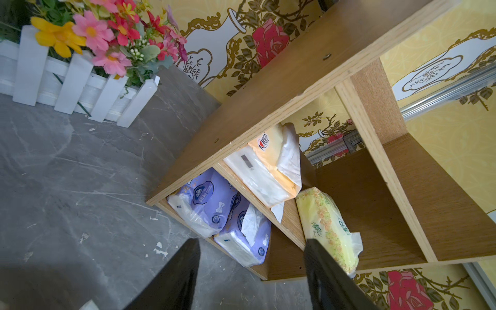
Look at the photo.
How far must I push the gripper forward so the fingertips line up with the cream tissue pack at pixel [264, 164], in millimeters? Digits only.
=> 115
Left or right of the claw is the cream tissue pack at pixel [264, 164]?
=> right
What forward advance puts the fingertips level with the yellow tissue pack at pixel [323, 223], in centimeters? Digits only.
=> 13.5
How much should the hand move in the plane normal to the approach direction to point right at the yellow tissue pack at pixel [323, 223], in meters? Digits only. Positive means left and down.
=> (-0.117, 0.133)
